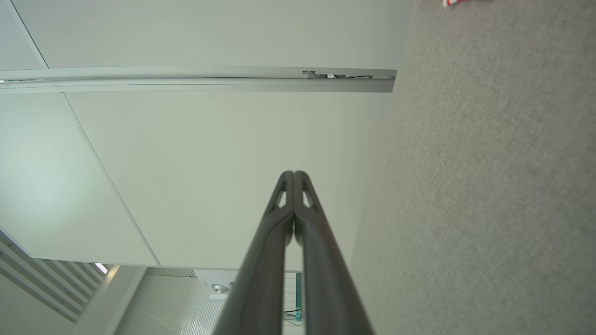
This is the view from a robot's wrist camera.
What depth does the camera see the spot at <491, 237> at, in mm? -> 152 mm
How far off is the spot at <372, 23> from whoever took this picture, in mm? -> 554 mm
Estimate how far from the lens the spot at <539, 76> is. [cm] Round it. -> 12 cm
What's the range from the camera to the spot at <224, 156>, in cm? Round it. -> 80 cm
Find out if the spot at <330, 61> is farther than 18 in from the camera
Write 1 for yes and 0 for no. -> 1
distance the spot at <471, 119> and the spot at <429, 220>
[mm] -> 105 mm
